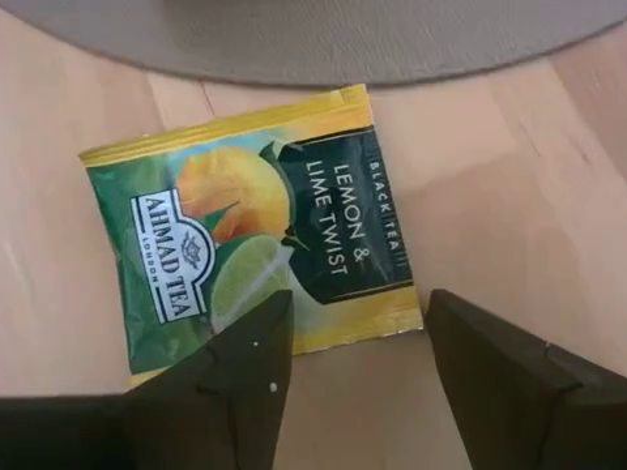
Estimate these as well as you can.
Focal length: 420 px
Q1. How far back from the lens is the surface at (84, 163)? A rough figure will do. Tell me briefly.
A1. It's about 112 mm away.

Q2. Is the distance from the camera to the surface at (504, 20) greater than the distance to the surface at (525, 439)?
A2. Yes

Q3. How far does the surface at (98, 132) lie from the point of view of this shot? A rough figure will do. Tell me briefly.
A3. I'd say 118 mm.

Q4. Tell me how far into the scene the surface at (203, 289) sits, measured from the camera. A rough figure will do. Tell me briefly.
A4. Roughly 107 mm from the viewpoint.

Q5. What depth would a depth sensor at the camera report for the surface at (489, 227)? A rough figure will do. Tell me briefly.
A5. Roughly 110 mm from the viewpoint.

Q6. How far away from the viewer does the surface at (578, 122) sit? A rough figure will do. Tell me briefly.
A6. The camera is 114 mm from the surface at (578, 122).

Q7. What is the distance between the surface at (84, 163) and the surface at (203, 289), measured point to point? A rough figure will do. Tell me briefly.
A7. Roughly 46 mm in a straight line.

